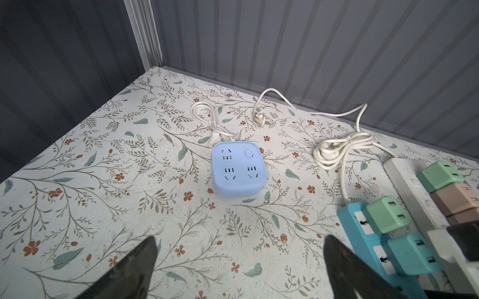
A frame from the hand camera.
When passing the light blue round socket block at x=240, y=177 over to the teal power strip, does the object travel rightward in the photo?
Yes
If the camera were centred on the light blue round socket block at x=240, y=177 and should pan to centre the teal power strip, which pan direction would be an error, left or right?
Left
